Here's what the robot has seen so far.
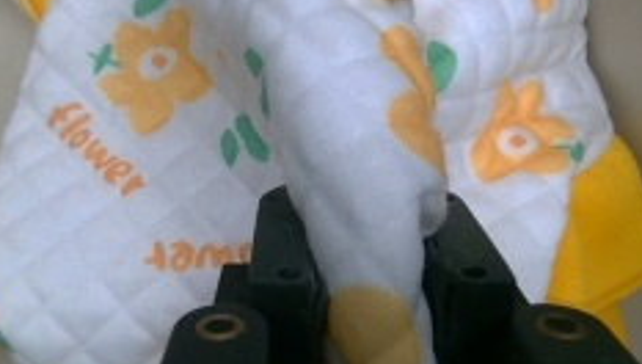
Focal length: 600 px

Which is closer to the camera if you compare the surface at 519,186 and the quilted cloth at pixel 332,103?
the quilted cloth at pixel 332,103
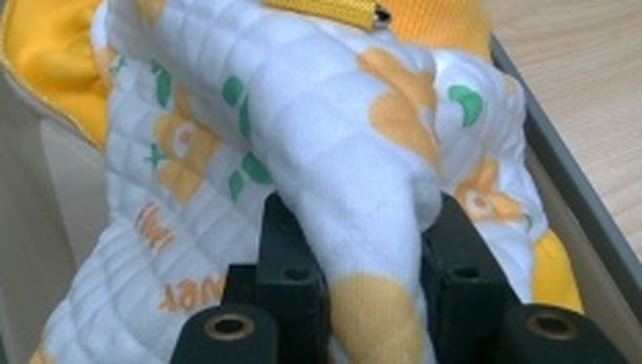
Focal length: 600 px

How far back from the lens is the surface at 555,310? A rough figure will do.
8 cm
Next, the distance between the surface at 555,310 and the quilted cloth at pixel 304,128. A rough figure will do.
4 cm
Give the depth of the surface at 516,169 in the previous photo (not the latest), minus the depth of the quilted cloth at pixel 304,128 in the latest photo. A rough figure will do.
4 cm
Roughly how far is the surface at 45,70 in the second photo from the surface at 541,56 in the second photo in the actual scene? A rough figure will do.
24 cm
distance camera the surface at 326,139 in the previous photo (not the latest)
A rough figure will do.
8 cm
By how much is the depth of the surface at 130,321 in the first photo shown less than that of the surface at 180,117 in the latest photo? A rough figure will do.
4 cm
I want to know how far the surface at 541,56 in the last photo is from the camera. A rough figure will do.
32 cm
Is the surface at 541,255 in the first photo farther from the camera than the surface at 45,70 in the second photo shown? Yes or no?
no
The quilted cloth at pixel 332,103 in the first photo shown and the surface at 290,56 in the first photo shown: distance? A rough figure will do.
1 cm
